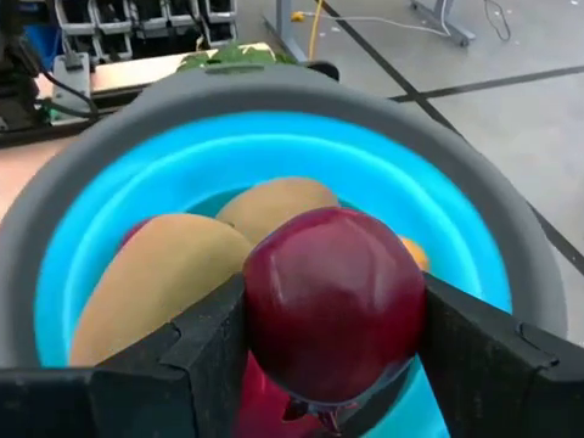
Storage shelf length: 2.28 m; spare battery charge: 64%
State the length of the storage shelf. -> 2.28 m
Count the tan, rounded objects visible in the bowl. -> Two
Give me the range from the camera to the surface at <552, 303>. Answer in cm. Round it. Return JSON. -> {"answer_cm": 13}
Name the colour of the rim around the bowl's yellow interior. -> The rim is grey, but the bowl's interior is bright blue, not yellow.
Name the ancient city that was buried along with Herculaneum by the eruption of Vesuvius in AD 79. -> Pompeii
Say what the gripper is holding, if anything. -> A dark red, round fruit-like object
